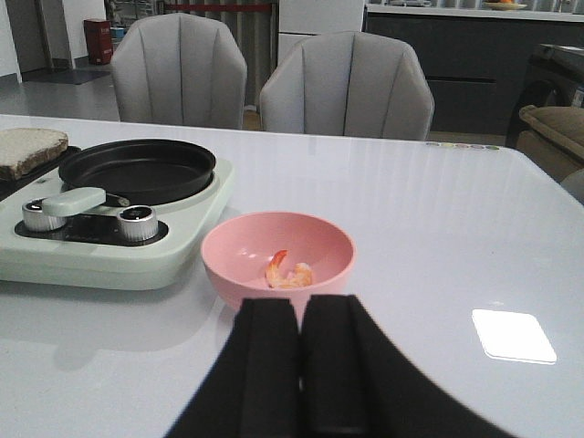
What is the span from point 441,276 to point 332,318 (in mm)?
384

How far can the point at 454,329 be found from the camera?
38.8 cm

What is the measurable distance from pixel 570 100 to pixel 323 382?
6.320 ft

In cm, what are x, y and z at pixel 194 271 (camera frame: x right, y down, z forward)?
(-9.4, 6.3, 44.7)

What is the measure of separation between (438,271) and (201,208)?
0.25 m

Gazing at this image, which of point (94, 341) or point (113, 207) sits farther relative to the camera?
point (113, 207)

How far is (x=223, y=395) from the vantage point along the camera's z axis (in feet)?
0.25

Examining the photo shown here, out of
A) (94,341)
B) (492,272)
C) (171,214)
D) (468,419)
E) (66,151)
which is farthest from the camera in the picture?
(66,151)

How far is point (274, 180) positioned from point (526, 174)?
1.358ft

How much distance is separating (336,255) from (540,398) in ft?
0.61

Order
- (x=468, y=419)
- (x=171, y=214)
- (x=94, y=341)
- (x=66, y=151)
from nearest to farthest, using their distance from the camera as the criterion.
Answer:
(x=468, y=419), (x=94, y=341), (x=171, y=214), (x=66, y=151)

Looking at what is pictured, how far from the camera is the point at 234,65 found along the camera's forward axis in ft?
5.41

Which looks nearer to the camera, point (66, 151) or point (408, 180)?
point (66, 151)

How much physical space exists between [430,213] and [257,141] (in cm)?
37.1

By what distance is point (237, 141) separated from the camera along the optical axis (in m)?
0.83

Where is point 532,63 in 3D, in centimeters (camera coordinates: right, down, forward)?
(108.5, -64.8, 202.5)

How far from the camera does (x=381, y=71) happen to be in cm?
126.9

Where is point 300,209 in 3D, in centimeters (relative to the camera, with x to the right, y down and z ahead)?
(1.5, 0.1, 58.9)

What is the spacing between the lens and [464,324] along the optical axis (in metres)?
0.40

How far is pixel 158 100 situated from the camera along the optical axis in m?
1.74

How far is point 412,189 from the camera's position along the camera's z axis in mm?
665

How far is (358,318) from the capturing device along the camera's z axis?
101 mm

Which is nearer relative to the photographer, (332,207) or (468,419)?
(468,419)
